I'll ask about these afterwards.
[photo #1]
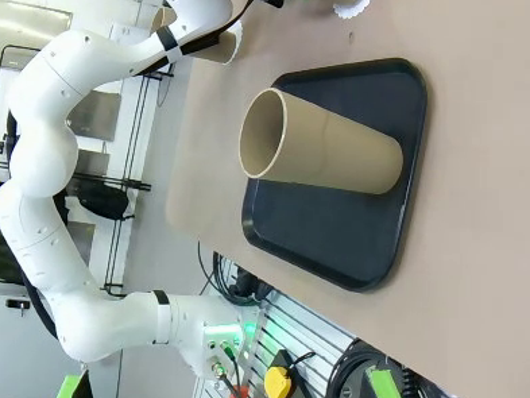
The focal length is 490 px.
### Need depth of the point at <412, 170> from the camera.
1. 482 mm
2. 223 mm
1.

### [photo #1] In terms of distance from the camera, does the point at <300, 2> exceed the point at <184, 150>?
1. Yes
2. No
2.

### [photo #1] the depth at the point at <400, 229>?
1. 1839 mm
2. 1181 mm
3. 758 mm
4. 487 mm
4.

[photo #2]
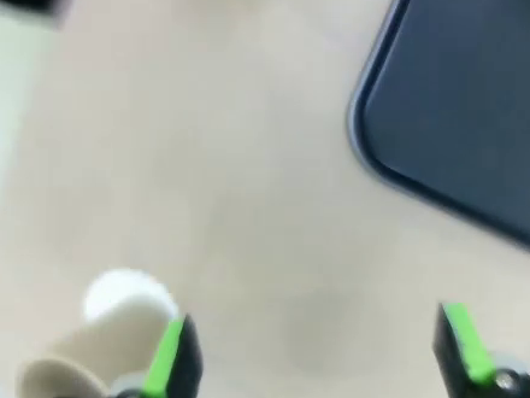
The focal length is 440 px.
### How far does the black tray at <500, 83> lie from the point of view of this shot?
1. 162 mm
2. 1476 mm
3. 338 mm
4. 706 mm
3.

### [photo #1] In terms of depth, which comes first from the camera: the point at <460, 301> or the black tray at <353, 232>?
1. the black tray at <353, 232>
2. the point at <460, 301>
2.

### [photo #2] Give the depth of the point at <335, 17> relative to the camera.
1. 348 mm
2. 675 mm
1.

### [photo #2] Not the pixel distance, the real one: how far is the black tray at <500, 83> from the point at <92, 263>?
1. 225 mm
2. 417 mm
2.

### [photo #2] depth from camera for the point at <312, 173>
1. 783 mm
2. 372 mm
2.

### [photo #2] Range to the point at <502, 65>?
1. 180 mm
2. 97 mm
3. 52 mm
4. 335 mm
4.

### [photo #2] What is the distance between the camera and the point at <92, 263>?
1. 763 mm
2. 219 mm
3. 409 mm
3.

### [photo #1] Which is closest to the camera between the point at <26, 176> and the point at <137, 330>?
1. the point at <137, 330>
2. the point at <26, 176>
2.

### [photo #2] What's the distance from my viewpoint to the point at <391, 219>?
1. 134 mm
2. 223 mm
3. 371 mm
3.

